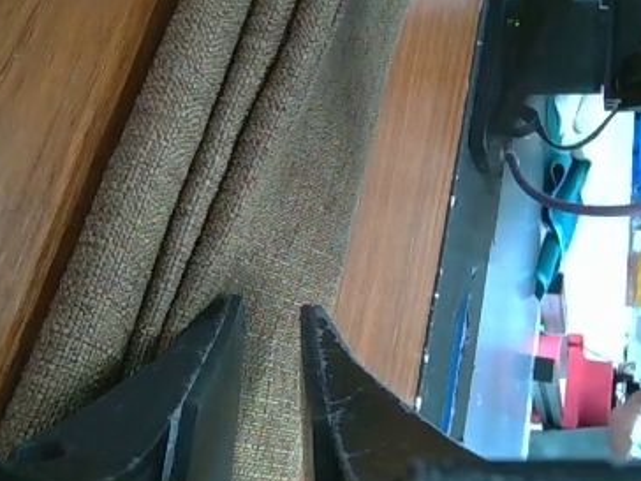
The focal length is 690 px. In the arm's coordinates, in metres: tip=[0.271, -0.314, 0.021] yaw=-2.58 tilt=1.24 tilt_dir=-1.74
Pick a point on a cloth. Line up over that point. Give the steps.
Cloth: at (229, 191)
Where the gripper would land: (257, 313)
Error right in the image ≈ -0.011 m
Error up in the image ≈ 0.027 m
Image right, in the arm's axes = (cos(yaw), sin(yaw)) = (cos(-2.58), sin(-2.58)) = (-0.846, -0.533)
Image up, in the arm's axes = (-sin(yaw), cos(yaw)) = (0.533, -0.846)
Move = error right * image right + error up * image up = -0.011 * (-0.846, -0.533) + 0.027 * (0.533, -0.846) = (0.024, -0.017) m
Target = tip + move = (0.271, -0.314) + (0.024, -0.017) = (0.295, -0.331) m
Length of the move = sqrt(0.024^2 + (-0.017)^2) = 0.029 m
Lined up before the move (within 0.02 m)? 0.029 >= 0.02, so no
